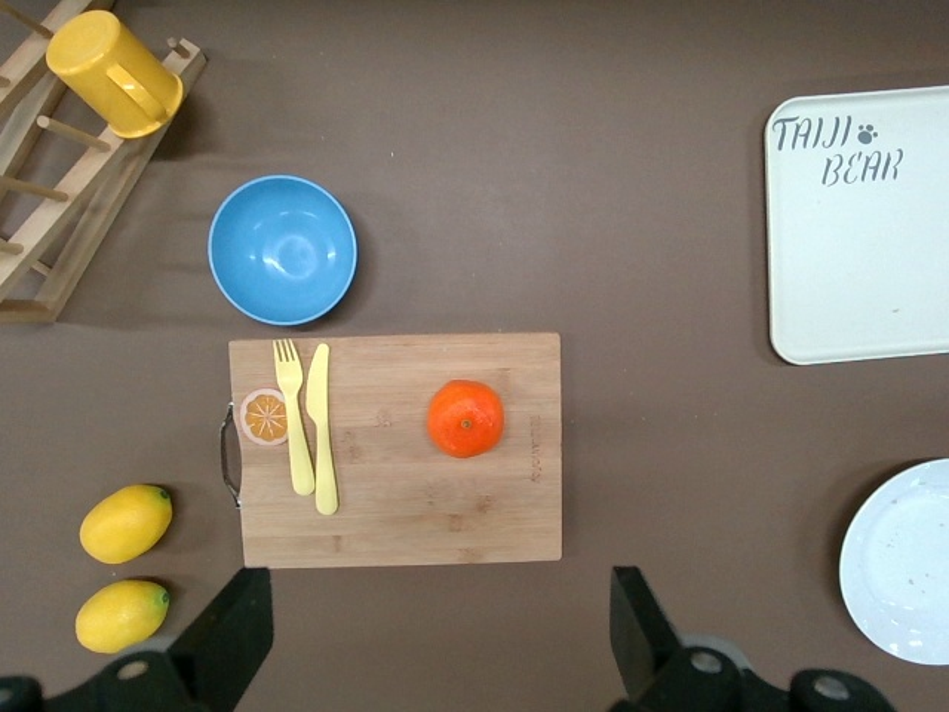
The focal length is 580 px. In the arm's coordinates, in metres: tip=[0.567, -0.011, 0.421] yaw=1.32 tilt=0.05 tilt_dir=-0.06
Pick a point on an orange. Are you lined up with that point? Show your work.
Orange: pixel (466, 411)
Spot straight below the gripper: (465, 369)
Error right in the picture ≈ 0.000 m
Error up in the picture ≈ -0.030 m
Picture right, in the arm's axes = (cos(yaw), sin(yaw)) = (cos(1.32), sin(1.32)) = (0.248, 0.969)
Picture up, in the arm's axes = (-sin(yaw), cos(yaw)) = (-0.969, 0.248)
Move = error right × picture right + error up × picture up = 0.000 × (0.248, 0.969) + (-0.030) × (-0.969, 0.248) = (0.029, -0.007) m
Goal = tip + move = (0.567, -0.011) + (0.029, -0.007) = (0.596, -0.018) m
Length of the move = √(0.029² + (-0.007)²) = 0.030 m
Lined up (within 0.02 m)? 0.030 ≥ 0.02, so no
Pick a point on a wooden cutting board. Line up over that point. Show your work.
Wooden cutting board: pixel (417, 505)
Spot straight below the gripper: (465, 369)
Error right in the picture ≈ -0.052 m
Error up in the picture ≈ -0.138 m
Picture right, in the arm's axes = (cos(yaw), sin(yaw)) = (cos(1.32), sin(1.32)) = (0.248, 0.969)
Picture up, in the arm's axes = (-sin(yaw), cos(yaw)) = (-0.969, 0.248)
Move = error right × picture right + error up × picture up = -0.052 × (0.248, 0.969) + (-0.138) × (-0.969, 0.248) = (0.121, -0.085) m
Goal = tip + move = (0.567, -0.011) + (0.121, -0.085) = (0.688, -0.096) m
Length of the move = √(0.121² + (-0.085)²) = 0.148 m
Lined up to begin with (within 0.02 m)? 0.148 ≥ 0.02, so no
